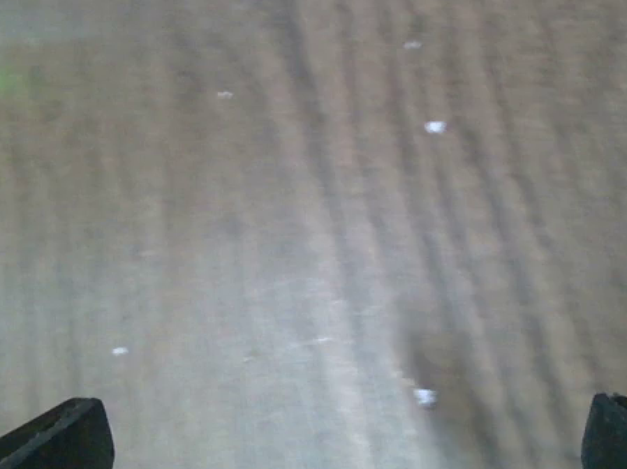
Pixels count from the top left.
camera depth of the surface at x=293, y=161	16 centimetres
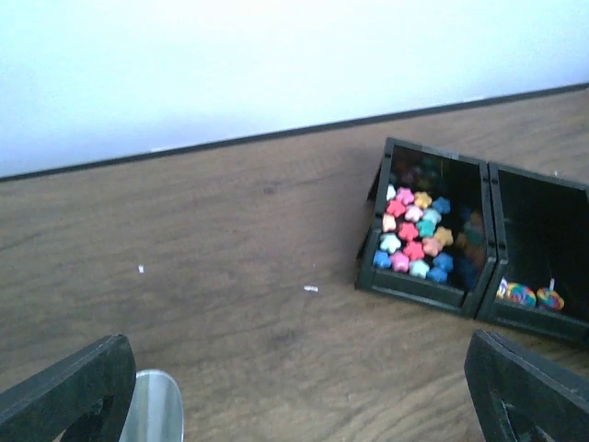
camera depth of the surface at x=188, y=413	31 centimetres
